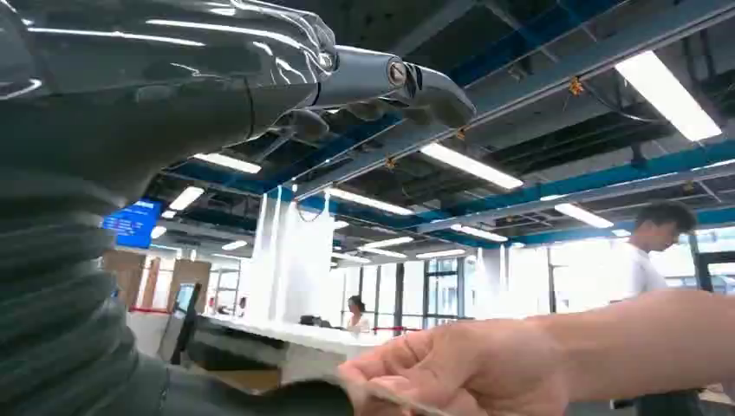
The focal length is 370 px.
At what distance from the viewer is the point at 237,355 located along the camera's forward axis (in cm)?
100.8
